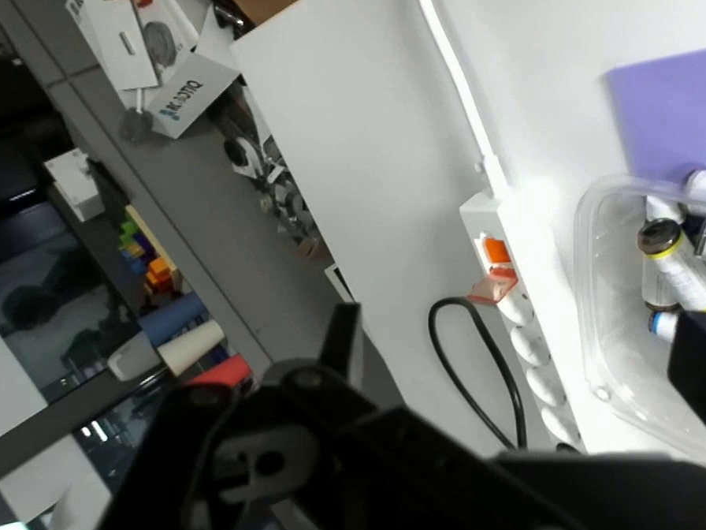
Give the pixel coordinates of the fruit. I can't see the fruit here.
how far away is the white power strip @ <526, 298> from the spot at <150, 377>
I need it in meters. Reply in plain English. The distance separating the spot at <150, 377> and the white power strip @ <526, 298> is roughly 1.61 metres.
